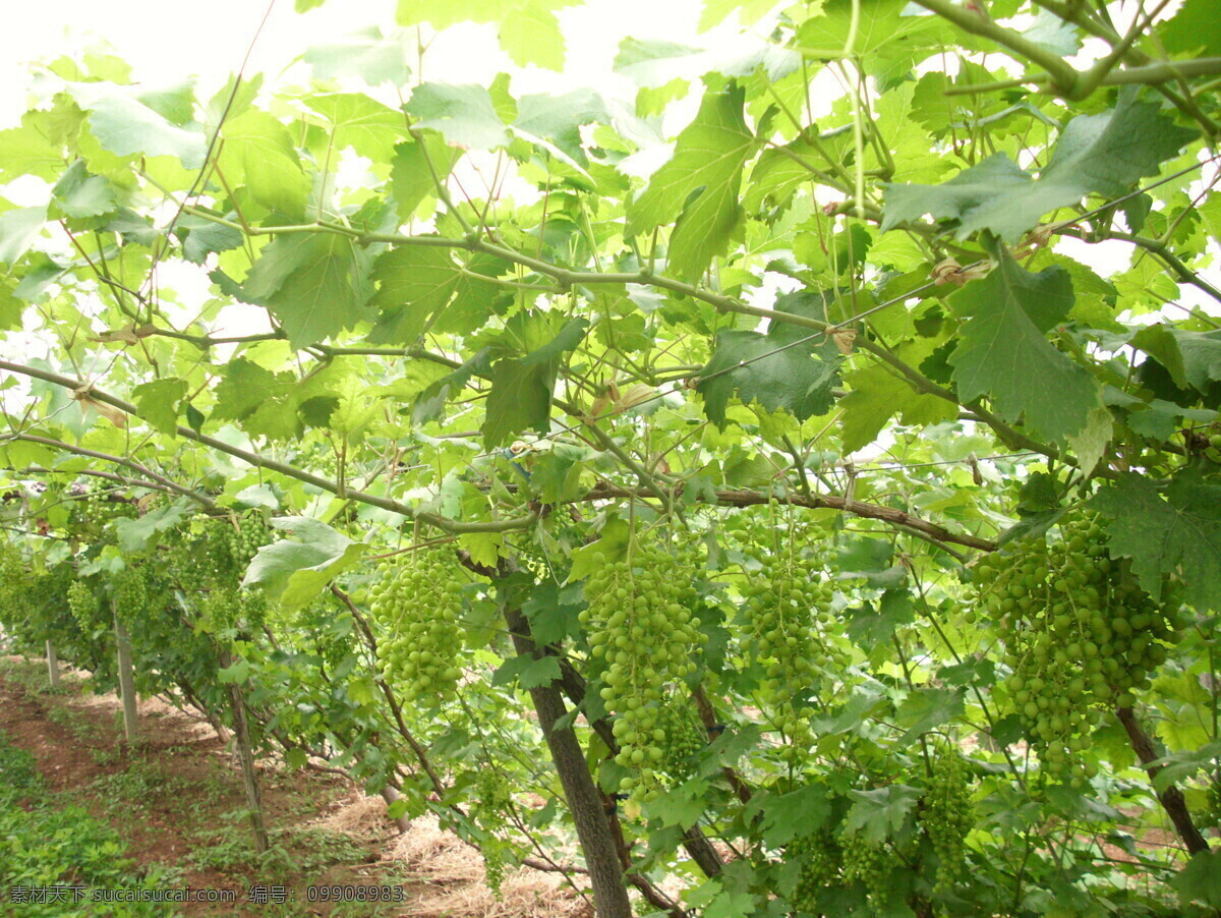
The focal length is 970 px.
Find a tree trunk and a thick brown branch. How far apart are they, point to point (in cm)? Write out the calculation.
Tree trunk: pixel (245, 760), depth ≈ 298.3 cm
Thick brown branch: pixel (819, 504), depth ≈ 108.6 cm
Offset across the image ≈ 162.0 cm
Depth offset = 298.3 - 108.6 = 189.7 cm
Total distance = √(offset across the image² + depth offset²) = √(162.0² + 189.7²) = 249.5 cm
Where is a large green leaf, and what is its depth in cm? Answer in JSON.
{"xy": [1057, 184], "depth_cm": 57.9}
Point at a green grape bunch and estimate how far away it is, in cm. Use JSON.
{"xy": [1072, 636], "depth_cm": 76.5}
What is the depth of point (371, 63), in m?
0.690
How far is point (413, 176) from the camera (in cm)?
76.1
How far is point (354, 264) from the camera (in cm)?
84.5
